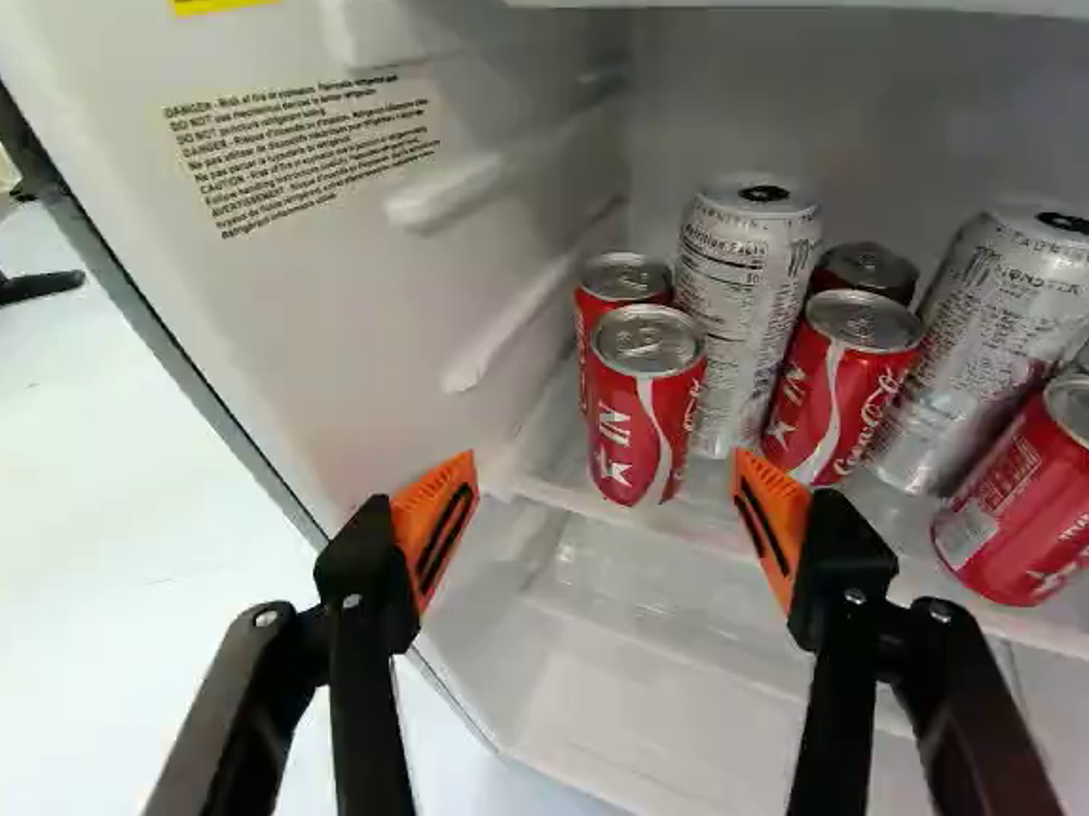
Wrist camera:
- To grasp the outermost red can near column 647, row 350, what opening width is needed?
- 4.9 cm
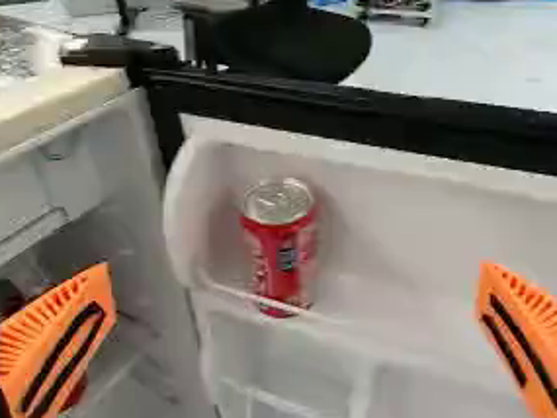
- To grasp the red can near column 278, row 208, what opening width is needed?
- 5.0 cm
